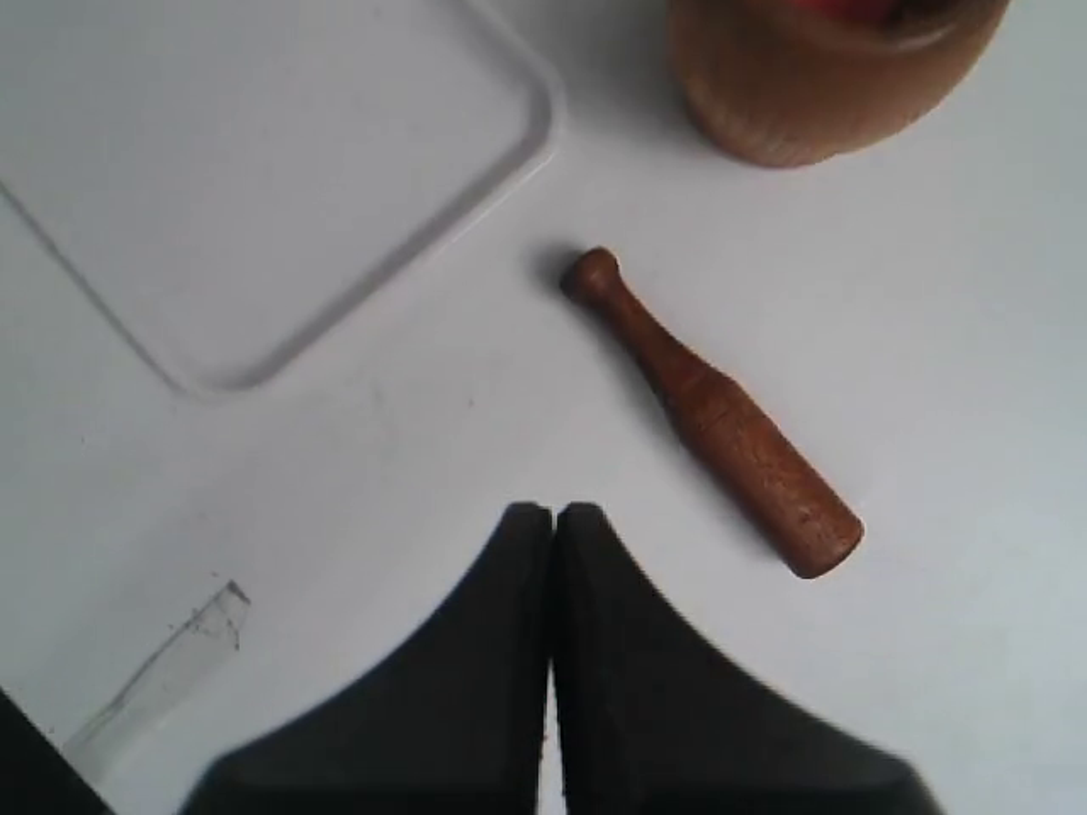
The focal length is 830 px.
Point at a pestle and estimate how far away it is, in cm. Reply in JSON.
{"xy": [714, 413], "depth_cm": 29.6}
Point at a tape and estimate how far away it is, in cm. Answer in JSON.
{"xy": [162, 676], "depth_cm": 32.6}
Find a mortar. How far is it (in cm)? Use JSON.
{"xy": [827, 77], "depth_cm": 23.6}
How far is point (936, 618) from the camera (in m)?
0.317
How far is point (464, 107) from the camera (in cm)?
33.7
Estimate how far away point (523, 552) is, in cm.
9.9
